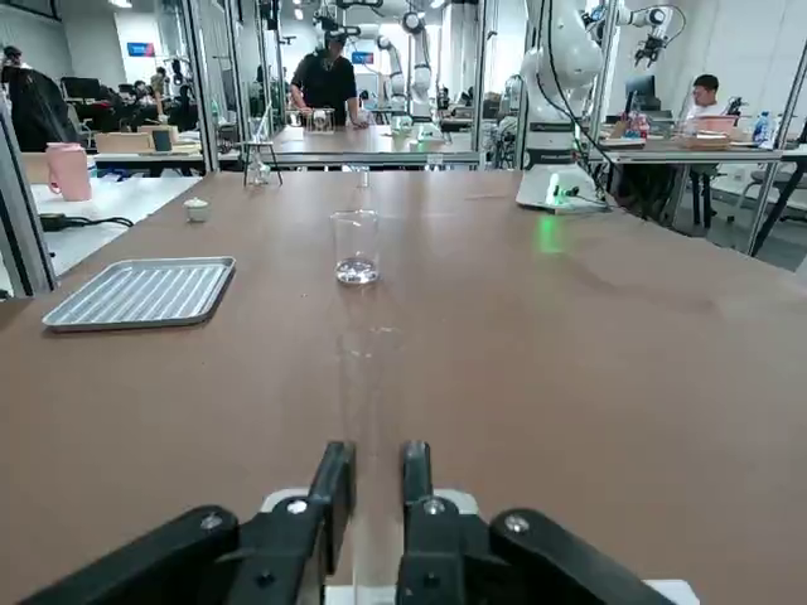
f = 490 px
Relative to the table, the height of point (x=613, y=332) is 0 millimetres.
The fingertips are 157 millimetres off the table.
